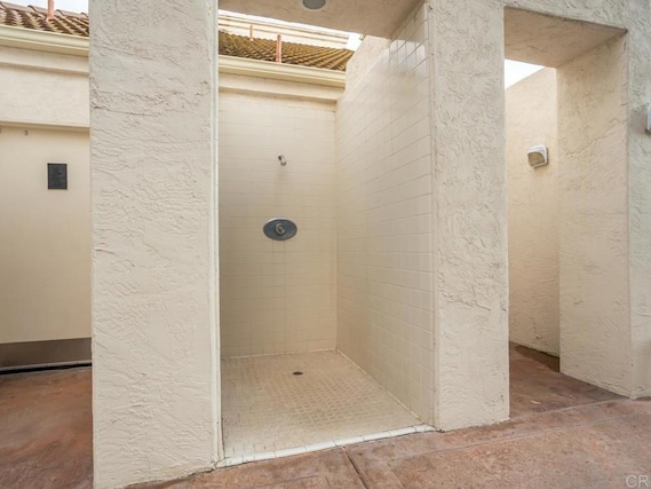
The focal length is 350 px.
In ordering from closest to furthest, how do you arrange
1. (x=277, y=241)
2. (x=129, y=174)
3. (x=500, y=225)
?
(x=129, y=174), (x=500, y=225), (x=277, y=241)

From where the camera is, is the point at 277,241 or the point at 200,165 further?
the point at 277,241

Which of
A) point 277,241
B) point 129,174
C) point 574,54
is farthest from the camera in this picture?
point 277,241

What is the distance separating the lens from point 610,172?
3.27 m

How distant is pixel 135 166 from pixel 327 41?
841 cm

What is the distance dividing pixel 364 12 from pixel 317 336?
3.80 metres

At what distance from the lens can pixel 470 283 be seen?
8.84 feet

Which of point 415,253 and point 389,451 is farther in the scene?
point 415,253

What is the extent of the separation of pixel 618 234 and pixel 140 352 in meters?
3.97

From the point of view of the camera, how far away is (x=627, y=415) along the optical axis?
283cm

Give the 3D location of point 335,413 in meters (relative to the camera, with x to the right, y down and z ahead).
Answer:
(0.08, 1.42, 2.95)

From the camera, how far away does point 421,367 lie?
2.83 meters

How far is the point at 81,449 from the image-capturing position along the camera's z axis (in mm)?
2417

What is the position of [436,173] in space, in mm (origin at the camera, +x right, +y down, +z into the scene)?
(833, -534, 2659)

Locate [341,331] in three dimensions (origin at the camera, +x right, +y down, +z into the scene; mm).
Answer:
(213, 1181, 4766)

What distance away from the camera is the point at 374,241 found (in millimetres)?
3770

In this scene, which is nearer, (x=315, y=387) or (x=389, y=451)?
(x=389, y=451)

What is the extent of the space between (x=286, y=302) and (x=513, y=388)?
279 cm

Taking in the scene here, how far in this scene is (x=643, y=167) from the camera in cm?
319

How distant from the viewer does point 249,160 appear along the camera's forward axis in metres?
4.68

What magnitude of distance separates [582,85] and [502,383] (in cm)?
300

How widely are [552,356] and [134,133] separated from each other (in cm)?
506

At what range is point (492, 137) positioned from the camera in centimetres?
277
